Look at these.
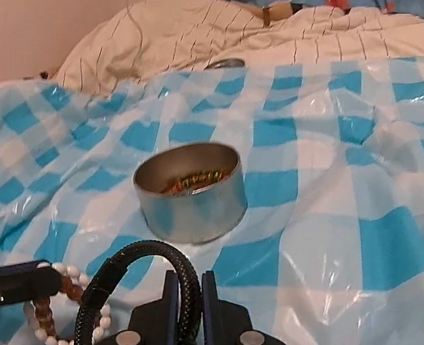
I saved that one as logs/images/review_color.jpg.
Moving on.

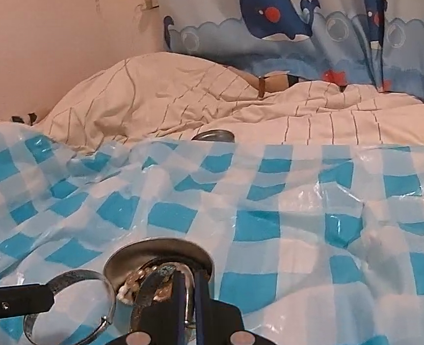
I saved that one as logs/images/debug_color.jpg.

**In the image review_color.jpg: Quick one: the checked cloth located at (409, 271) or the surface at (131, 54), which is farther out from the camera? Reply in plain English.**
The surface at (131, 54), by depth.

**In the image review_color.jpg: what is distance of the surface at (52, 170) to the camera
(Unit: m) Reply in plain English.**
About 0.398 m from the camera.

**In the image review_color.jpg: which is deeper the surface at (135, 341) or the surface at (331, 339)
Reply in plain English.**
It would be the surface at (331, 339).

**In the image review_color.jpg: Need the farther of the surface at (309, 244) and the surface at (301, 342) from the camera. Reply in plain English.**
The surface at (309, 244) is further away.

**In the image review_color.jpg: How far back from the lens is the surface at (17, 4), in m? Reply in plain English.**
Close to 0.781 m.

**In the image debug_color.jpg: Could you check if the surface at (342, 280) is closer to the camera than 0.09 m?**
no

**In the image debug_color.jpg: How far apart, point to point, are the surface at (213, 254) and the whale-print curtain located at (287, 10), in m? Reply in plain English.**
Just about 0.873 m.

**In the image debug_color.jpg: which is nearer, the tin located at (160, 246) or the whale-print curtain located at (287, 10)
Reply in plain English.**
The tin is nearer.

